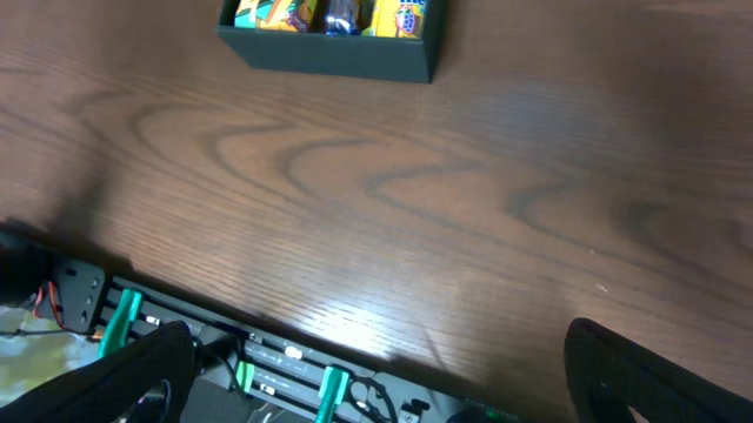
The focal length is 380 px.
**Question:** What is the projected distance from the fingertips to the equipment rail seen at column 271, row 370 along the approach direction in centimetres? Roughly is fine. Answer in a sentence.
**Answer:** The equipment rail seen at column 271, row 370 lies ahead of the gripper tips, along the gripper axis, by 19 cm.

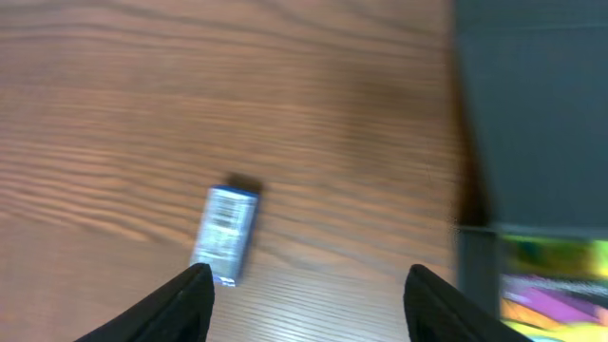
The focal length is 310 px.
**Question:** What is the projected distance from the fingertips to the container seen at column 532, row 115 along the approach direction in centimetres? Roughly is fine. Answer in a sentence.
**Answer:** The container seen at column 532, row 115 lies ahead of the gripper tips, along the gripper axis, by 13 cm.

